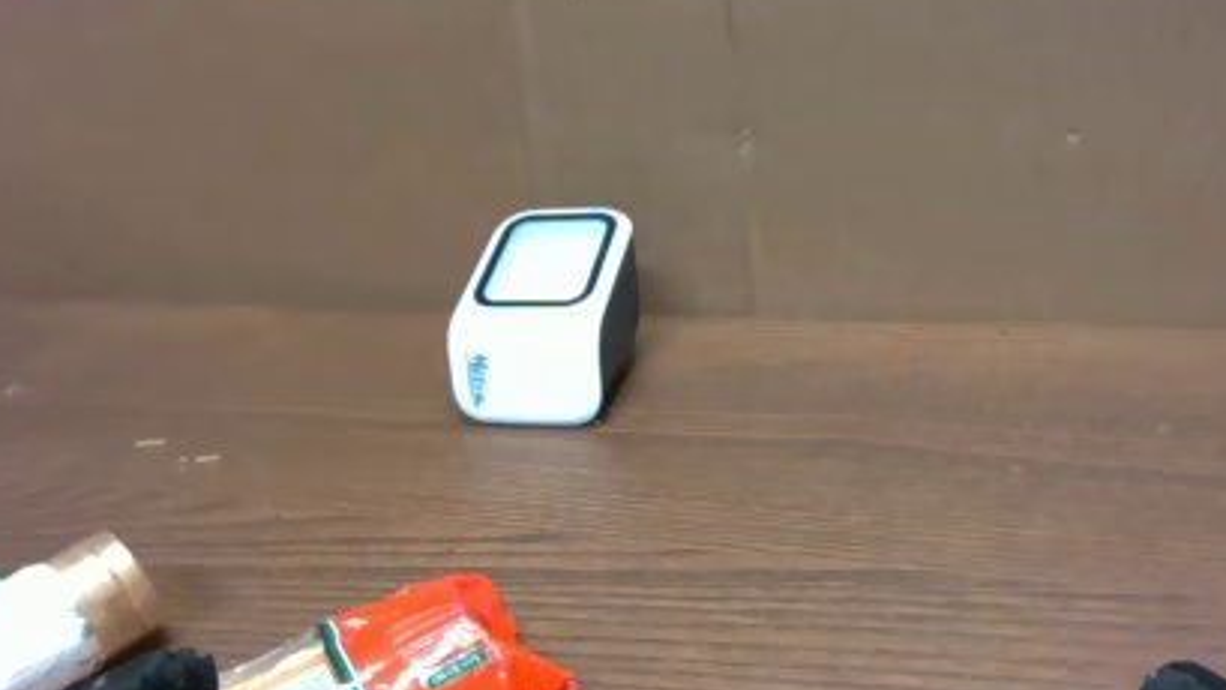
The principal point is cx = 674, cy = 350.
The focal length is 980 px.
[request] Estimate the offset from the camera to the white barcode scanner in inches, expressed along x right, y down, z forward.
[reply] (-2.8, -0.9, 21.2)
